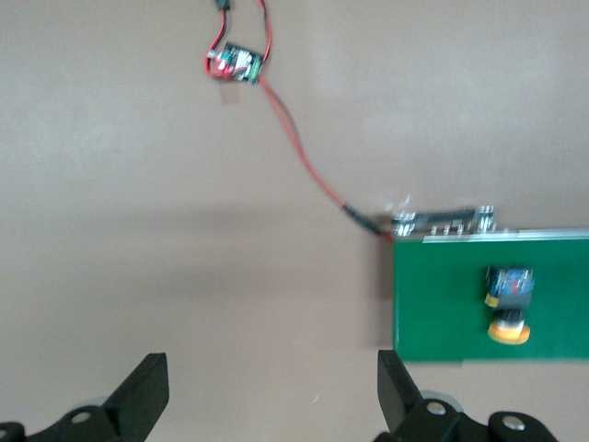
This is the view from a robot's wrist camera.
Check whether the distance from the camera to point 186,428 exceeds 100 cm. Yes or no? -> no
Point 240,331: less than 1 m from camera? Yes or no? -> yes
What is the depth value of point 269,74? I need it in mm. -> 435
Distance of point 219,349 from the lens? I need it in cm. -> 51.1
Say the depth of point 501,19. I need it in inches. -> 16.0
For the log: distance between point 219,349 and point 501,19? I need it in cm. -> 55.0
